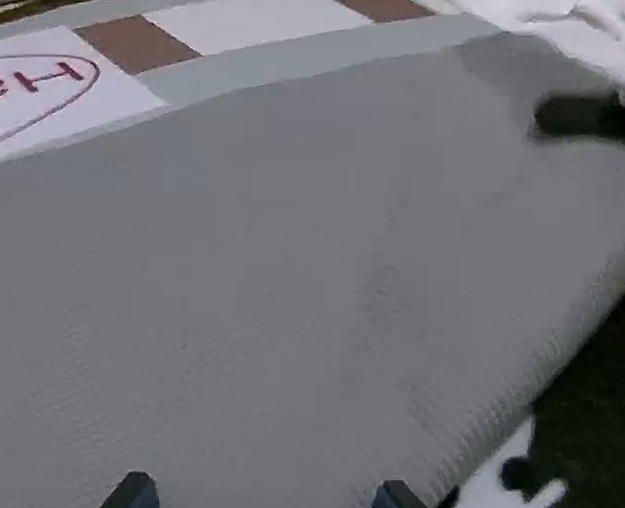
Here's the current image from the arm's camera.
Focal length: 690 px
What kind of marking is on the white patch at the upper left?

Reddish letters inside a curved outline

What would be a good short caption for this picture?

A gripper's fingertips reach toward a spread of grey textured fabric.

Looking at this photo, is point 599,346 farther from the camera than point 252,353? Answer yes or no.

yes

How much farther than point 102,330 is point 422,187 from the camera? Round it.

0.07 m

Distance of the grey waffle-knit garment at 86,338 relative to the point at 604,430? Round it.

0.17 m

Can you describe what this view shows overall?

A grey textured fabric is spread across most of the view, with the dark tips of a gripper at the bottom edge. Behind it are white and brown patches, one with reddish lettering inside a curved outline, and some white material sits at the top right. A black and white area shows at the lower right.

